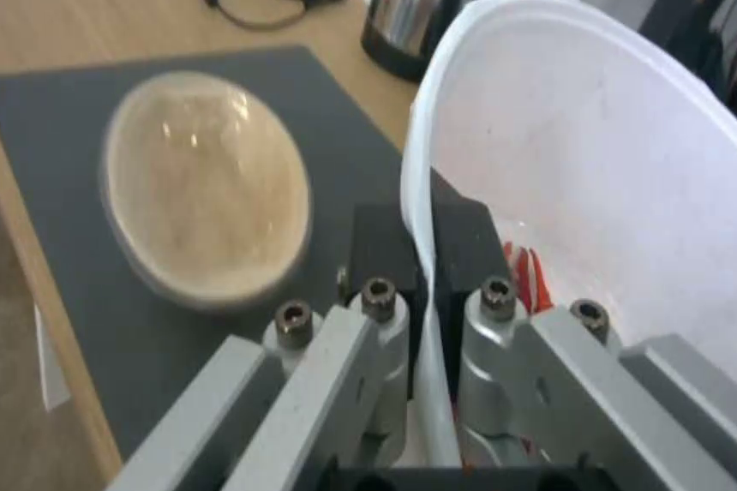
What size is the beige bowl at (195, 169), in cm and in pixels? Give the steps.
Physical size ≈ 19.6 cm
Edge pixels: (150, 78), (259, 296)
Size in pixels = sqrt((259 - 150)^2 + (296 - 78)^2) = 244 px
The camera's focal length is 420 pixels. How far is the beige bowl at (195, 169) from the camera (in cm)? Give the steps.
Distance = focal length * physical size / size in pixels = 420 * 19.6 / 244 = 33.7 cm
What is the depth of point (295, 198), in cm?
36.8
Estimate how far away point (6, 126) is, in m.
0.368
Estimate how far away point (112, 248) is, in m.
0.331
